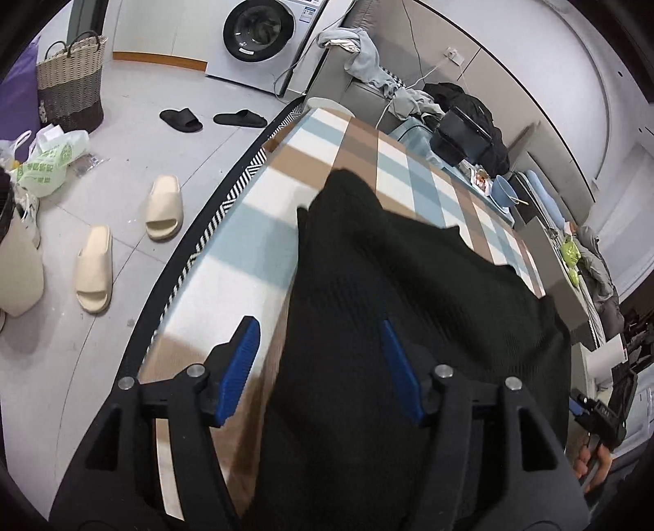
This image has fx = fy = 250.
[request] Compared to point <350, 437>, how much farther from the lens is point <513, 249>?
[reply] Point <513, 249> is farther by 15.6 inches.
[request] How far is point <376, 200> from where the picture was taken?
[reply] It's roughly 10.5 inches from the lens.
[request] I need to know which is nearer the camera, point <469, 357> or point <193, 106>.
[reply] Going with point <469, 357>.
